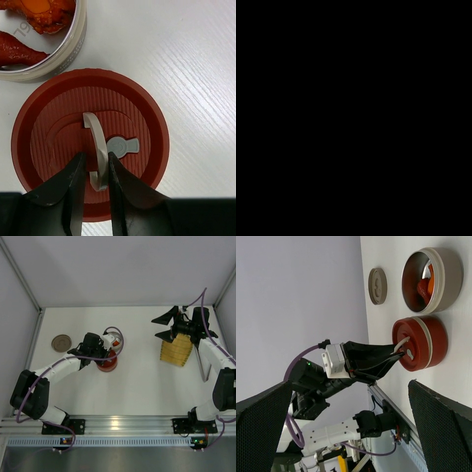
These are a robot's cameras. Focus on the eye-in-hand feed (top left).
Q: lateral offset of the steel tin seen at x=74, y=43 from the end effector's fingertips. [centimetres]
left 1.7 centimetres
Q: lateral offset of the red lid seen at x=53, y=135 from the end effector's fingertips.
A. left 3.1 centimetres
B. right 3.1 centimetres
A. left 3.1 centimetres
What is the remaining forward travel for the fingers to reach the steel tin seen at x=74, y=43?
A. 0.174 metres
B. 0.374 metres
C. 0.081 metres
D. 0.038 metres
C. 0.081 metres
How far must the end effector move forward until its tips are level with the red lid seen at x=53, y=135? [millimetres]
17 millimetres
